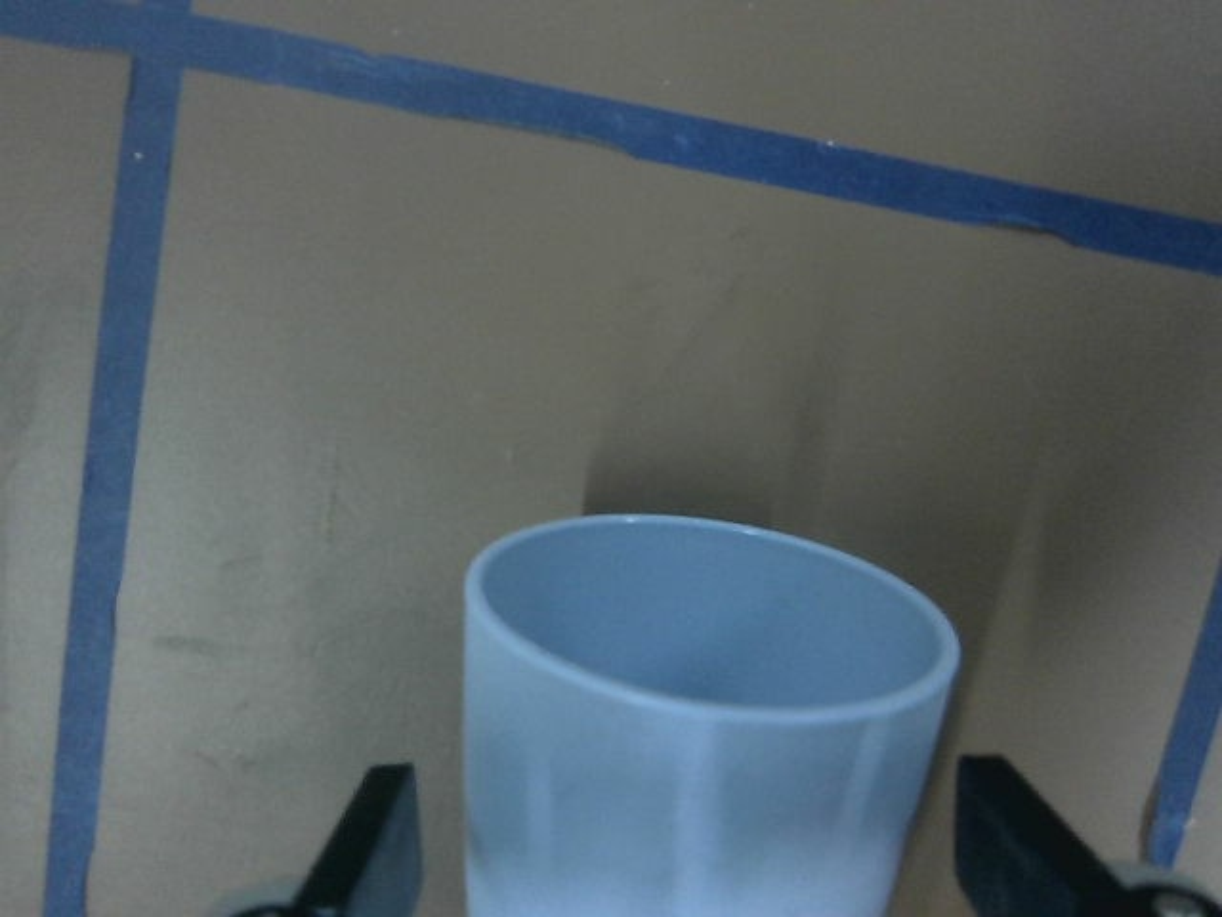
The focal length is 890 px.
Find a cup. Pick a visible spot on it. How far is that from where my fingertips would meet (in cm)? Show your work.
Where the fingertips would meet: at (680, 781), depth ≈ 16.0 cm
Cup: at (778, 763), depth ≈ 11.5 cm
Forward = object depth − fingertip depth = 11.5 − 16.0 = -4.5 cm
Right of the fingertips ≈ 0.9 cm
Down from the fingertips ≈ -1.9 cm
Total distance = √(forward² + right² + down²) = √((-4.5)² + 0.9² + (-1.9)²) = 5.0 cm
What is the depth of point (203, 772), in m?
0.190
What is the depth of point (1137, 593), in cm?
19.0
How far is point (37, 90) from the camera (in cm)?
16.8
